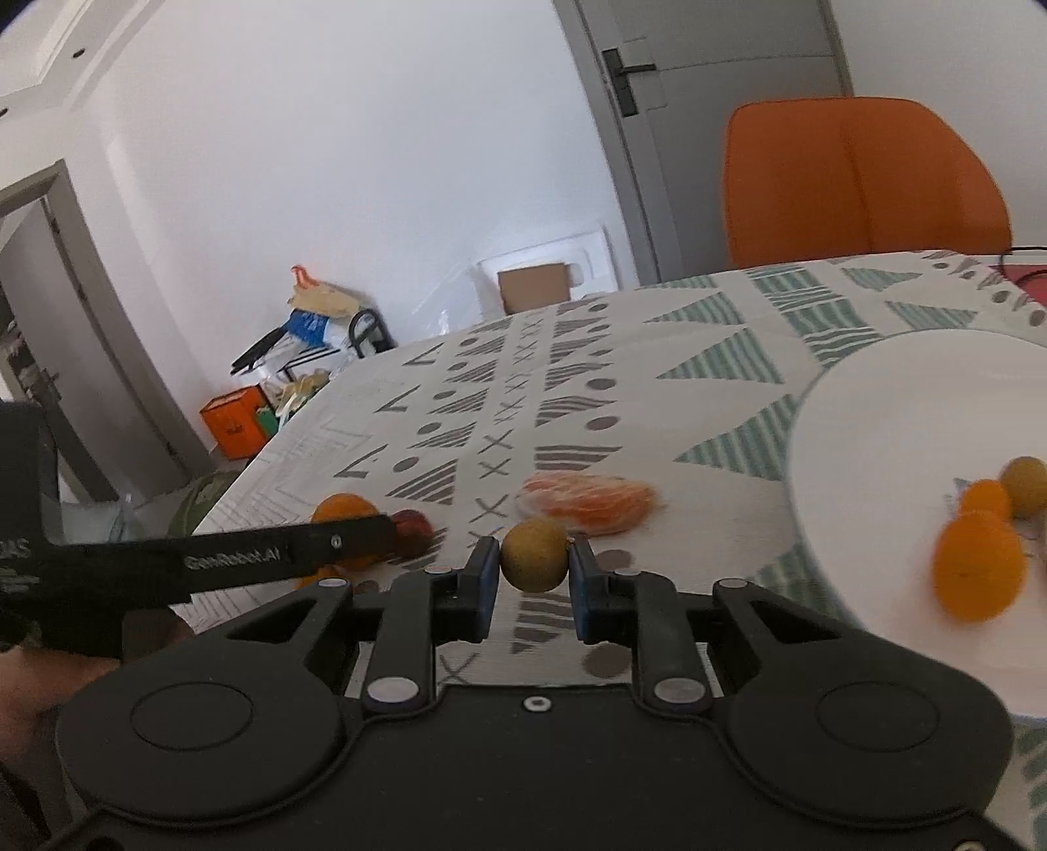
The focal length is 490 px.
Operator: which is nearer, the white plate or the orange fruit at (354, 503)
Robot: white plate
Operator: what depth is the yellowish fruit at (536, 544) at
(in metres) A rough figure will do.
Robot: 0.12
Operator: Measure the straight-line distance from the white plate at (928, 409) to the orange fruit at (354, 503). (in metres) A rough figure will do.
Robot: 0.29
